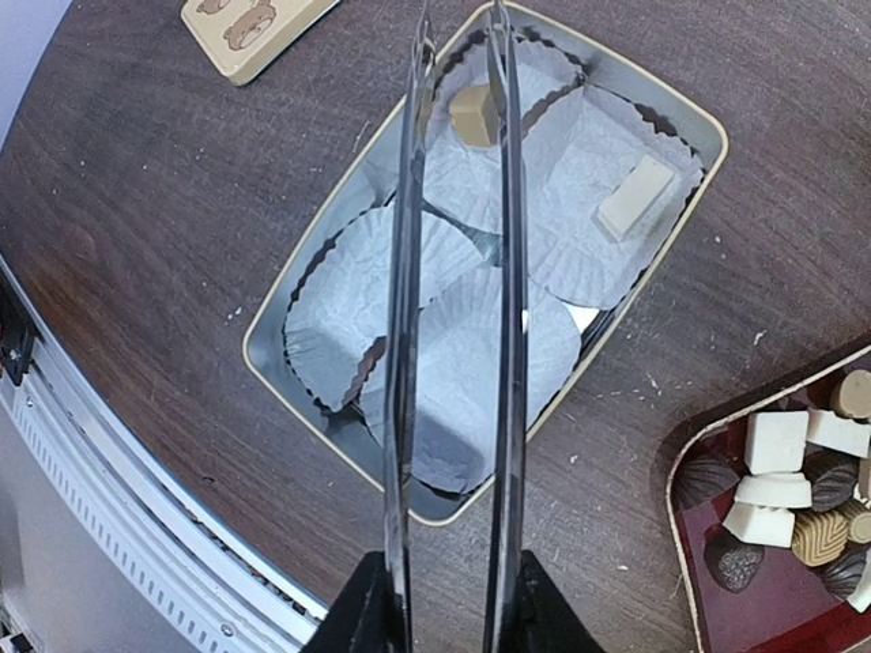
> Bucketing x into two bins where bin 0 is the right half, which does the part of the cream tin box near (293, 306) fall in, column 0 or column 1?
column 1
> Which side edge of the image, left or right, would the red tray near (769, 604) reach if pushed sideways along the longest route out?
left
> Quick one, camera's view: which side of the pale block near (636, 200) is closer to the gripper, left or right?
left
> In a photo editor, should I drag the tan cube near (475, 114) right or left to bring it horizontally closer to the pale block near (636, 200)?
right
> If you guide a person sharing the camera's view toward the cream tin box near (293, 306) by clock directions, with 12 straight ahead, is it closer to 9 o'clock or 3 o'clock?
9 o'clock
